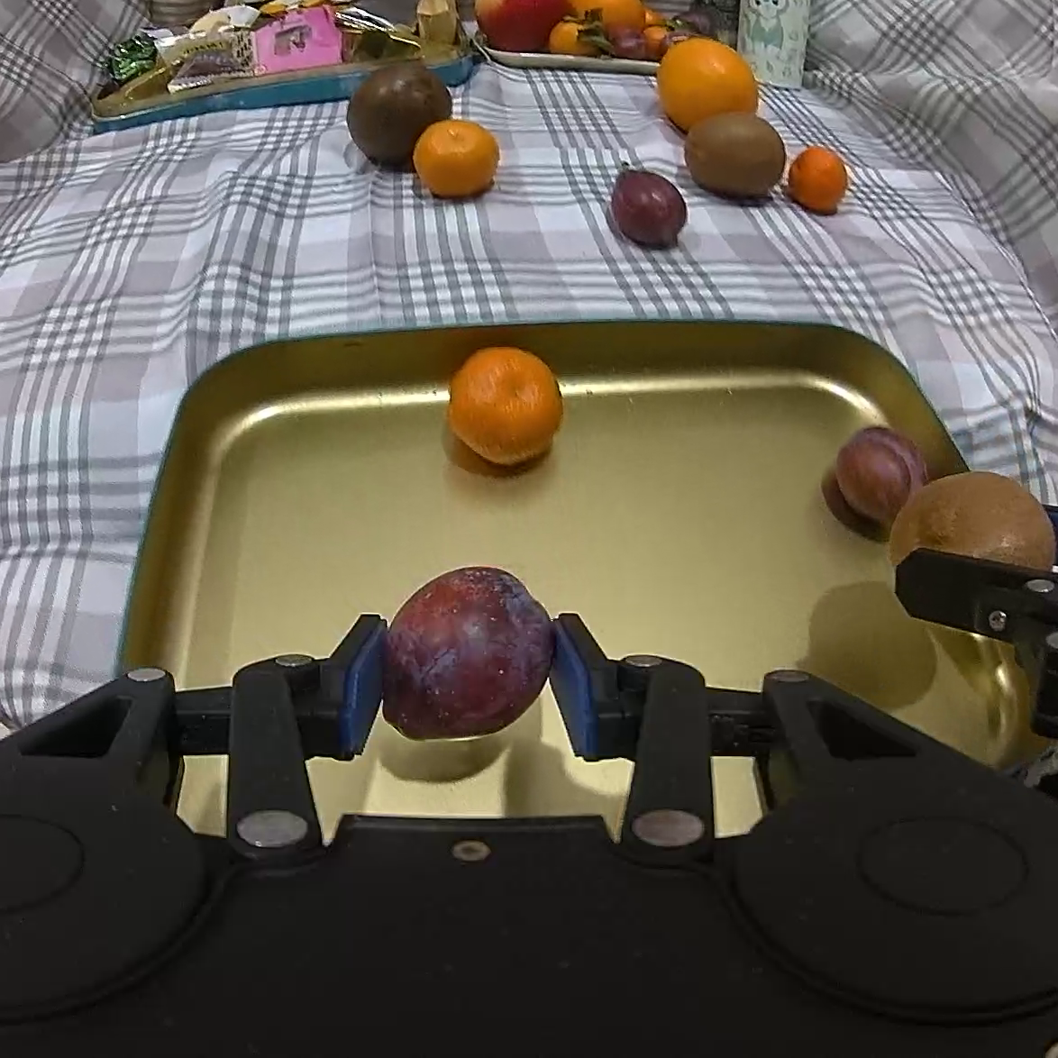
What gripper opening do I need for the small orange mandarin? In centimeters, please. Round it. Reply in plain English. That'd be about 4 centimetres.
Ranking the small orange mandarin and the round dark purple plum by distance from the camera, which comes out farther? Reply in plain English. The farther one is the small orange mandarin.
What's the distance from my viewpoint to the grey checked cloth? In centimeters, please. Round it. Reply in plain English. Close to 32 centimetres.
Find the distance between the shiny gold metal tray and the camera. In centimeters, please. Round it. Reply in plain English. That's 24 centimetres.
